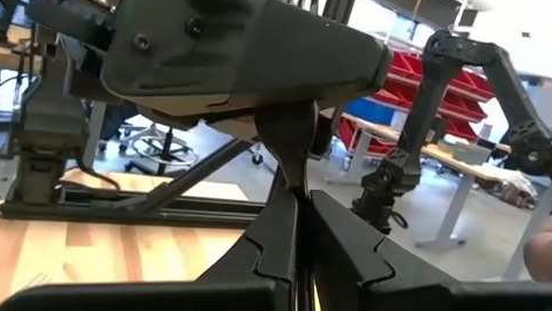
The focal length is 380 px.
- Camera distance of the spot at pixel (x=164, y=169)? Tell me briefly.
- Its depth is about 255.1 centimetres.
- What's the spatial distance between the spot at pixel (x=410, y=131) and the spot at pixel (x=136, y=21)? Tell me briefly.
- Approximately 68.8 centimetres.
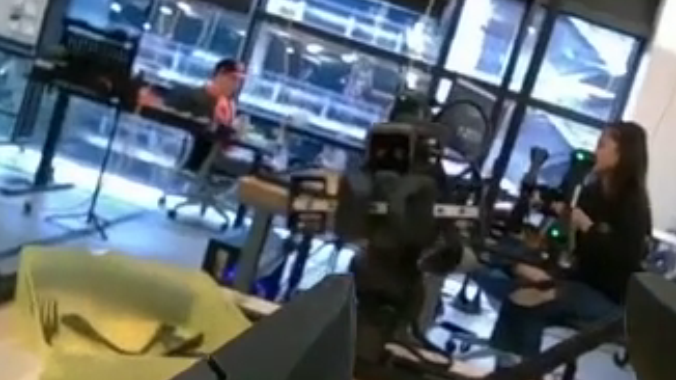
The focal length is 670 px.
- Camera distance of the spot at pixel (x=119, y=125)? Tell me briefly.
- Its depth is about 460.5 centimetres.
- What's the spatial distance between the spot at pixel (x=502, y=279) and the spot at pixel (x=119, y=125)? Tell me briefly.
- Approximately 303.8 centimetres.
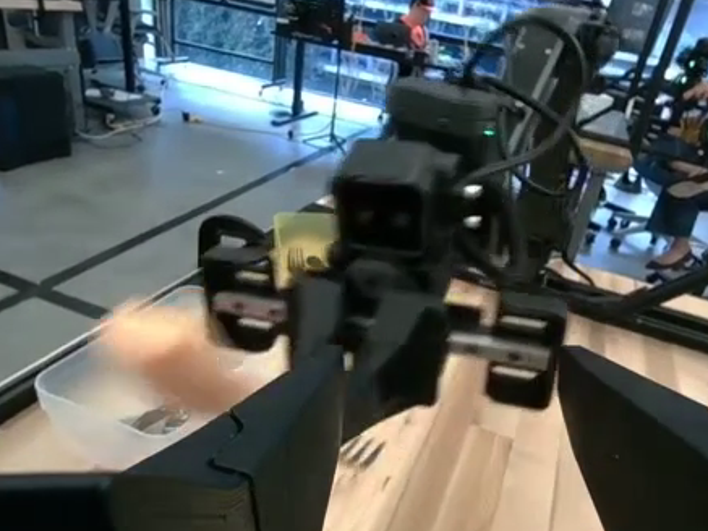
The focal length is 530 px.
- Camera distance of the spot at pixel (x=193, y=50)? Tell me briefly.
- Its depth is about 512.9 centimetres.
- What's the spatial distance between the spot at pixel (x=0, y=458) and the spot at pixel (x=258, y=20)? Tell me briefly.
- Approximately 496.2 centimetres.
